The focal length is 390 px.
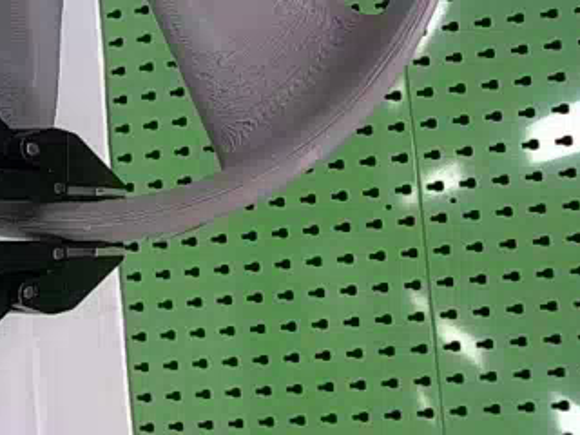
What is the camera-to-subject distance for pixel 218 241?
64.2cm

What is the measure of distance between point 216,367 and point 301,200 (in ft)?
0.998

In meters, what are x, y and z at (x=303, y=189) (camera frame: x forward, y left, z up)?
(0.630, -0.021, 0.045)

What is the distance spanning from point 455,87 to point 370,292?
0.348 m

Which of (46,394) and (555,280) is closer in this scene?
(46,394)

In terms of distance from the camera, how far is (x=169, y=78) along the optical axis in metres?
0.649

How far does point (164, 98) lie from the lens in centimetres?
64.9

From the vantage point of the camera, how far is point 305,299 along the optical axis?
62.5 centimetres

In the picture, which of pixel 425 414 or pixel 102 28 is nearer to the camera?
pixel 425 414

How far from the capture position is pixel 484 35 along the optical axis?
0.613 meters

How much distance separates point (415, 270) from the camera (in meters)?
0.615

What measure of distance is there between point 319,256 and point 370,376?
20.4 cm

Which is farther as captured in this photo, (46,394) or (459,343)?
(459,343)

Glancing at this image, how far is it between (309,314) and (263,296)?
0.078 metres

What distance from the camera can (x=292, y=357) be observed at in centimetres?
63.4

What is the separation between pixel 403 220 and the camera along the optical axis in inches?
24.53

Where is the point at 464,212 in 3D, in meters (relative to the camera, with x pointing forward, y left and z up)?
(0.610, -0.270, 0.007)

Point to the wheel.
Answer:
(194, 205)
